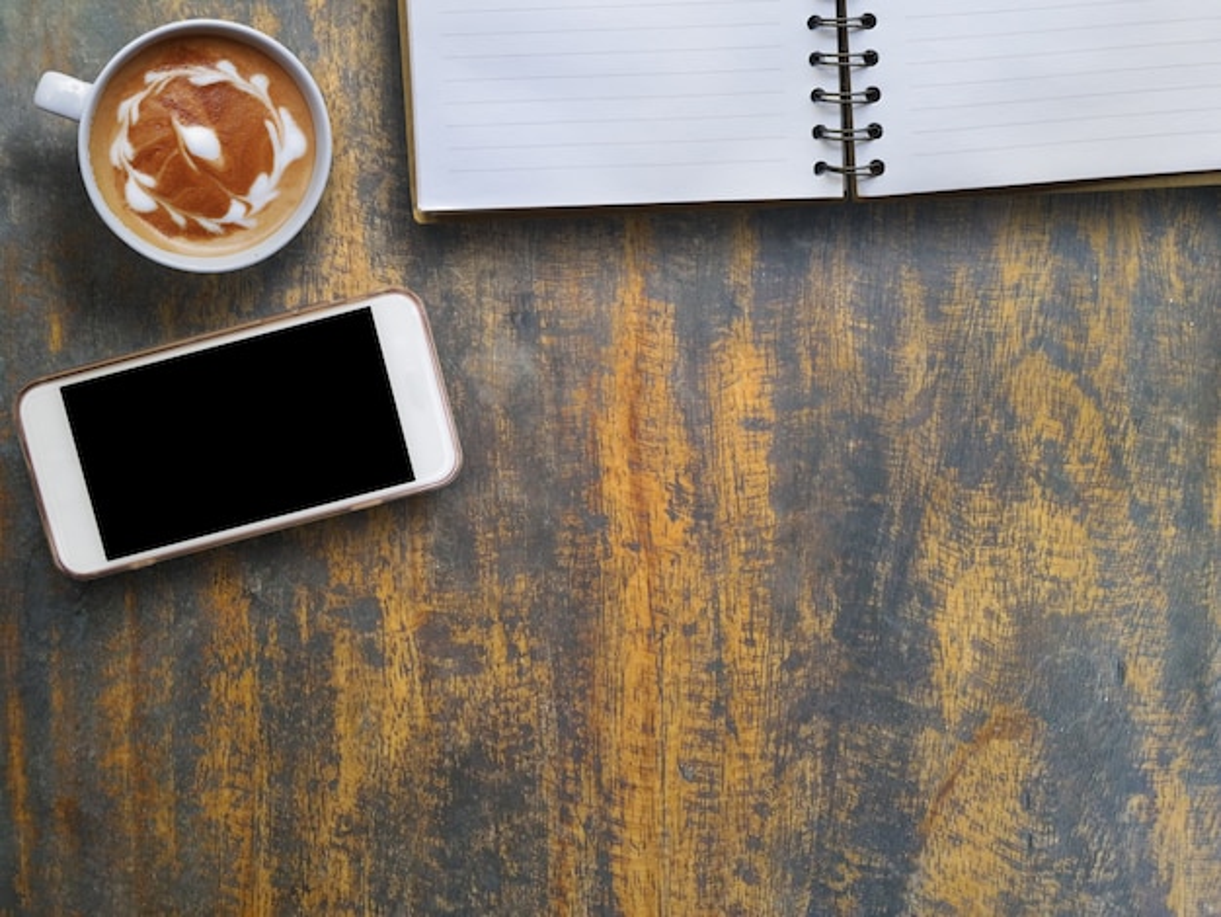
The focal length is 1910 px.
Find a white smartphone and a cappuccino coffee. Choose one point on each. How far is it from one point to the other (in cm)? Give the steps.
White smartphone: at (236, 432), depth ≈ 67.2 cm
Cappuccino coffee: at (201, 145), depth ≈ 64.8 cm
Gap across the image ≈ 9.7 cm
Depth gap = 67.2 - 64.8 = 2.4 cm
Distance = √(gap across the image² + depth gap²) = √(9.7² + 2.4²) = 10.0 cm
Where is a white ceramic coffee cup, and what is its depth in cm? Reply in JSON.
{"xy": [86, 102], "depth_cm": 64.3}
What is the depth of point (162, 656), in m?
0.684
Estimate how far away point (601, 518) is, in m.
0.691
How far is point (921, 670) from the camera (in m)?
0.694
